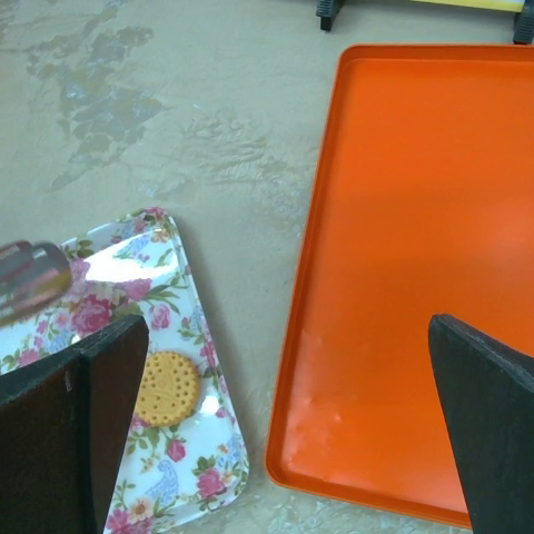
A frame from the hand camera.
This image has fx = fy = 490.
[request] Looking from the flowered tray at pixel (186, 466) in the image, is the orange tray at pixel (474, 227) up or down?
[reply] up
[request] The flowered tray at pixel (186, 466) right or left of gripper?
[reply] left
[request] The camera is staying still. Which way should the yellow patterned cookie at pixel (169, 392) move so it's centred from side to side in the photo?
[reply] right
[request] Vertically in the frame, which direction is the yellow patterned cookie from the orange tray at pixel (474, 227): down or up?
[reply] down
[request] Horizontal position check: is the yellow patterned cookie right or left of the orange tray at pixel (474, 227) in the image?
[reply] left
